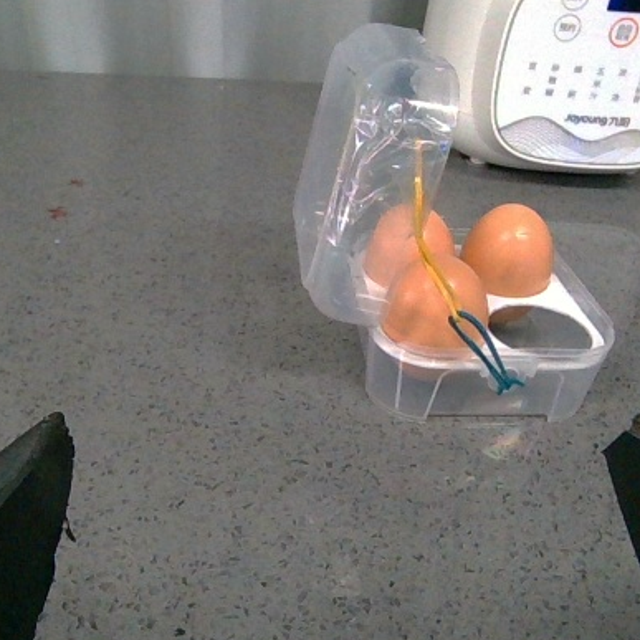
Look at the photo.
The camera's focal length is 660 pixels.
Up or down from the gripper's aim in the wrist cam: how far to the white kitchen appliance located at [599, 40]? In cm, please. up: 0.2 centimeters
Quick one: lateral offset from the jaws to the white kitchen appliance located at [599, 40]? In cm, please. right: 19.8 centimeters
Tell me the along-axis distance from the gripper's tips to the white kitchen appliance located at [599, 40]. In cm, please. 37.6 centimeters
